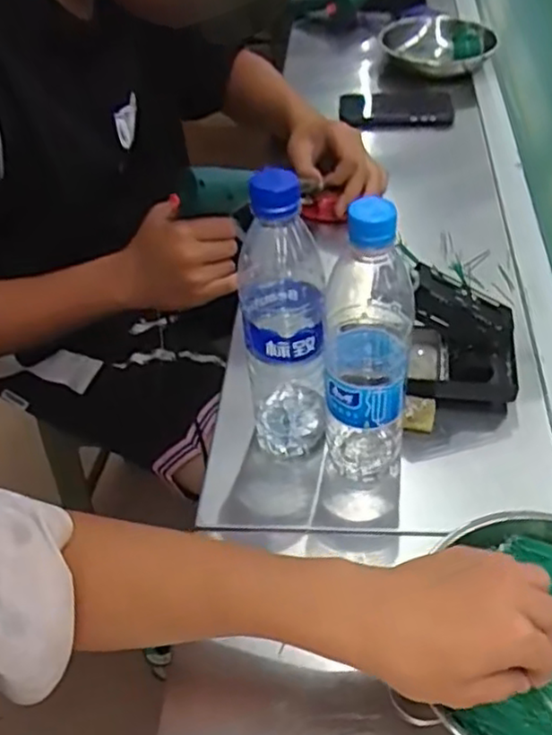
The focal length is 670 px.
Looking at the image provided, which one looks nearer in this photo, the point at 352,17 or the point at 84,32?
the point at 84,32

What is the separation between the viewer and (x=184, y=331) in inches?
37.37

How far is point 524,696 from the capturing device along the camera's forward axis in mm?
378

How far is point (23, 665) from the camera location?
30.3 centimetres

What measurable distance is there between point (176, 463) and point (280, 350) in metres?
0.383

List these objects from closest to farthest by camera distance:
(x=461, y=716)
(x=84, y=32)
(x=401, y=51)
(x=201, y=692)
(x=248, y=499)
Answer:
(x=461, y=716)
(x=201, y=692)
(x=248, y=499)
(x=84, y=32)
(x=401, y=51)

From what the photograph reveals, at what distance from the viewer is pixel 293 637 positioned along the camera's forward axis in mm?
357

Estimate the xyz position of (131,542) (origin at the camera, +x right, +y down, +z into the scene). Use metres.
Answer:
(-0.085, 0.105, 0.393)

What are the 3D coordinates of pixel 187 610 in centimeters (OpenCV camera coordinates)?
(-5.2, 14.4, 38.3)

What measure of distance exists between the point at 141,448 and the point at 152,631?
610mm

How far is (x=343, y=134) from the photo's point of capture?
868mm

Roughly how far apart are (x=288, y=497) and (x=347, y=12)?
1.011 meters

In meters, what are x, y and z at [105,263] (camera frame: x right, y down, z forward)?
(-0.182, -0.106, 0.766)

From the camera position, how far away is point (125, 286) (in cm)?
76.5

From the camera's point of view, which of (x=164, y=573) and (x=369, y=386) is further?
(x=369, y=386)

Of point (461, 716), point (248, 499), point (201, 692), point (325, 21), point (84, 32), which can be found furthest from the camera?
point (325, 21)

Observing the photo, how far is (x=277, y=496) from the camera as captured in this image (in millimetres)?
678

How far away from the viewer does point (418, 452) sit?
0.641m

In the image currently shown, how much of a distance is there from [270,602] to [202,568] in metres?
0.045

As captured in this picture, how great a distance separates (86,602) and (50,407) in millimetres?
619

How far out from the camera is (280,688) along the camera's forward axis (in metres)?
0.457

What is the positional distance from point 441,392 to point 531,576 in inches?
9.32

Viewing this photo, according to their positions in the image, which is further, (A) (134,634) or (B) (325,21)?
(B) (325,21)
